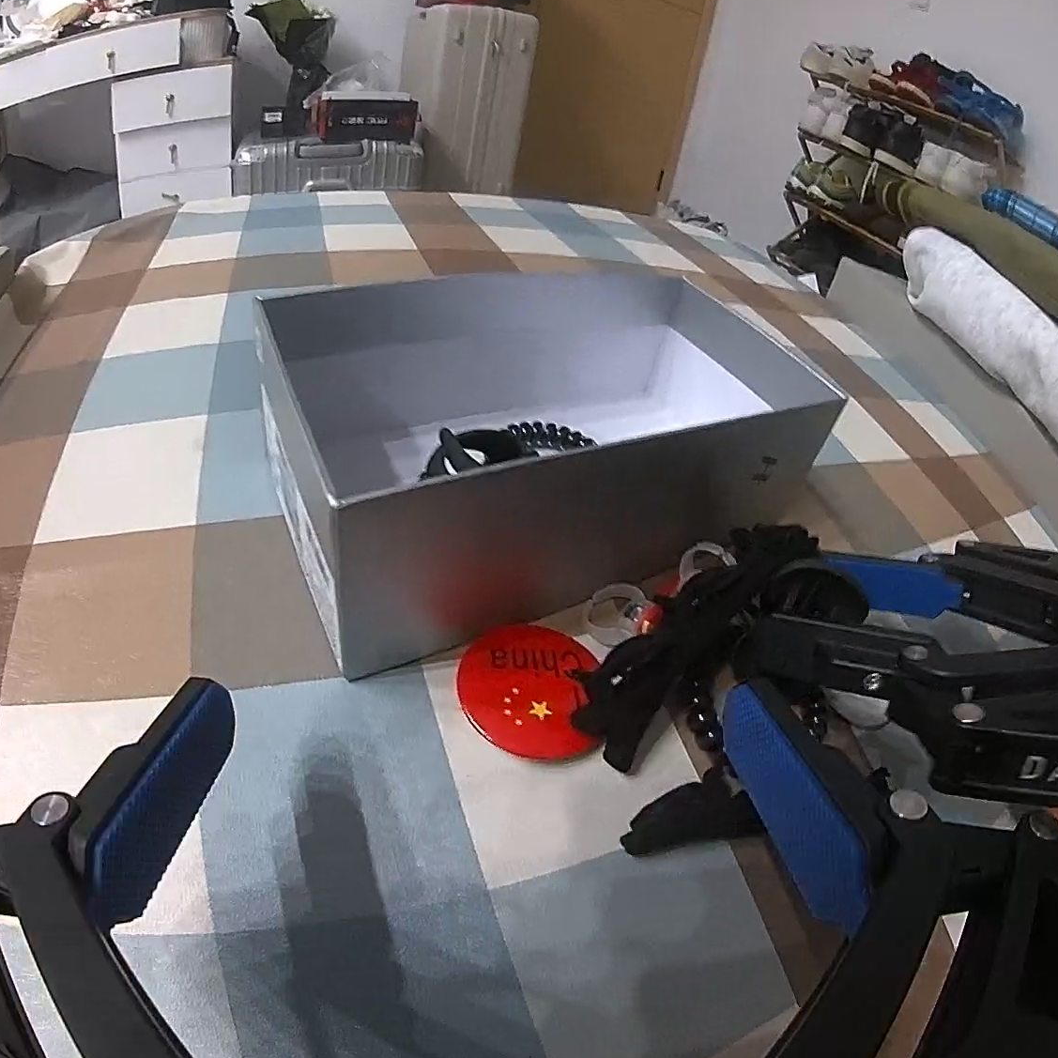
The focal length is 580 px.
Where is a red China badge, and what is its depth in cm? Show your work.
Position in the image: (534, 698)
Edge pixels: (457, 695), (584, 693)
Apparent size = sqrt((584 - 457)^2 + (695 - 693)^2) = 127 px
Actual size ≈ 3.4 cm
Depth = focal length * actual size / apparent size = 580 * 3.4 / 127 = 15.5 cm
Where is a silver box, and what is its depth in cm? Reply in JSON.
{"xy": [572, 558], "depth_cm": 15.4}
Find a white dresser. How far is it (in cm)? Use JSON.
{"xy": [168, 116], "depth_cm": 109.2}
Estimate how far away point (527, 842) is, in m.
0.12
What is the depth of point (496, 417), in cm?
23.1
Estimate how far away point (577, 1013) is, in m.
0.09
